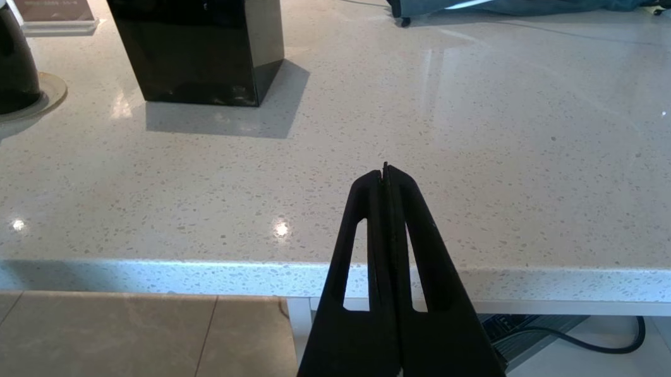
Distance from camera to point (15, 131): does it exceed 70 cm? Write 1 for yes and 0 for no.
0
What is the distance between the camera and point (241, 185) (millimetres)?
~362 mm
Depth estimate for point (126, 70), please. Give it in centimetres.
~52.5 cm
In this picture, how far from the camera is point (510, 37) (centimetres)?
~60.2 cm
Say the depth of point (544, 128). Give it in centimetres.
~42.7 cm
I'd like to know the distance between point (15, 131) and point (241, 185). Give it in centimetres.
~25.6 cm
